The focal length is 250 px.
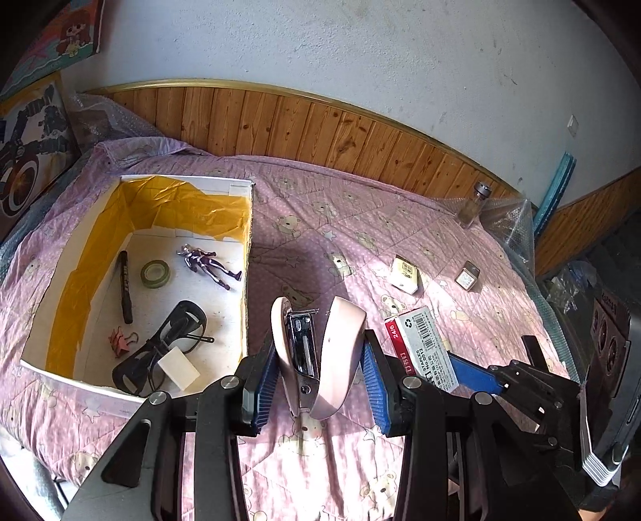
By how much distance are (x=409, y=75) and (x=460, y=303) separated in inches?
24.63

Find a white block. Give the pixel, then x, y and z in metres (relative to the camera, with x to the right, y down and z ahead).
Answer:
(178, 366), at (-0.153, 0.102, 0.218)

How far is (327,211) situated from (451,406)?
53.1 cm

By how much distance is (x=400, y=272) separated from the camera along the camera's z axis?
433mm

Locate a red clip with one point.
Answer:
(120, 340)

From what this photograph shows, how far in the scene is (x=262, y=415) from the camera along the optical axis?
0.070m

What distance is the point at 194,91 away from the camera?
476mm

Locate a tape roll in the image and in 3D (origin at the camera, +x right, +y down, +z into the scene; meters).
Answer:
(156, 273), at (-0.246, 0.002, 0.309)

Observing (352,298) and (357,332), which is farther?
(352,298)

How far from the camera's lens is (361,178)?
73.1 cm

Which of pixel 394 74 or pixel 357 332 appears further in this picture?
pixel 394 74

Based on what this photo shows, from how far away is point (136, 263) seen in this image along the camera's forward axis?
311 mm

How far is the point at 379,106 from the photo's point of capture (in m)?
0.575

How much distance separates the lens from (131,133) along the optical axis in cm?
46.7

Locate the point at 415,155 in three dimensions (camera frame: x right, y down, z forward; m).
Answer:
(0.303, -0.372, 0.685)

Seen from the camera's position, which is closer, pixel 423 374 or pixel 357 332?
pixel 357 332

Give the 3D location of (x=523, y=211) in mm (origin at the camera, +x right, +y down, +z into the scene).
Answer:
(898, -268, 793)

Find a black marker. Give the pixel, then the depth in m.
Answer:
(124, 287), 0.266 m

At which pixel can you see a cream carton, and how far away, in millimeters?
[405,272], 439 millimeters

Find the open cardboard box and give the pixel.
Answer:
(247, 240)

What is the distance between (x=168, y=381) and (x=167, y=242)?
23.7cm

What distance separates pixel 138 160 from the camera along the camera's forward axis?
19.08 inches

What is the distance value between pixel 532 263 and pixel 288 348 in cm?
122.5
